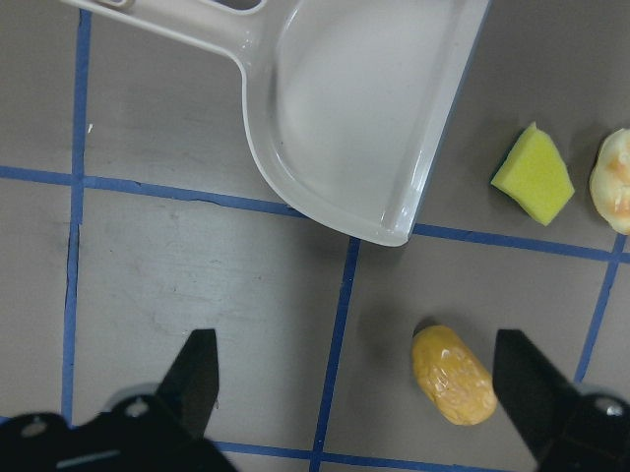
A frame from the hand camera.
- the spot at 106,82 compared to the spot at 188,39, nearer: spot at 188,39
- the spot at 349,65 / the spot at 106,82 distance (m): 0.195
- range the spot at 85,332 to the spot at 190,181 (m): 0.170
- Euclidean distance the spot at 188,39 to the spot at 314,192 (m): 0.151
- camera depth of the spot at 314,192 (m): 0.392
- the spot at 190,181 depth value (m): 0.388
- camera depth of the spot at 349,65 (m): 0.370
- the spot at 225,259 camera depth (m): 0.403
